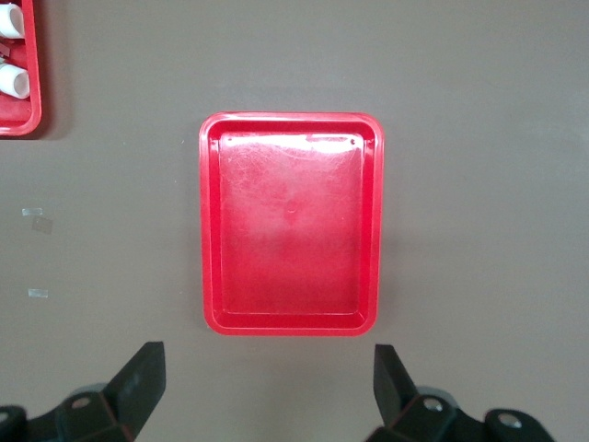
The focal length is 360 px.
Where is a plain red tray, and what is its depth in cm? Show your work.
Position in the image: (291, 181)
Endpoints: (289, 334), (292, 113)
Size in the image = √((292 − 289)² + (334 − 113)²) = 221 px
Physical size ≈ 32.9 cm
Depth = focal length × physical size ÷ size in the image = 360 × 32.9 ÷ 221 = 53.6 cm
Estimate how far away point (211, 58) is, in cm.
52.2
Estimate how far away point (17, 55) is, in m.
0.511
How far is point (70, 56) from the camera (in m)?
0.521
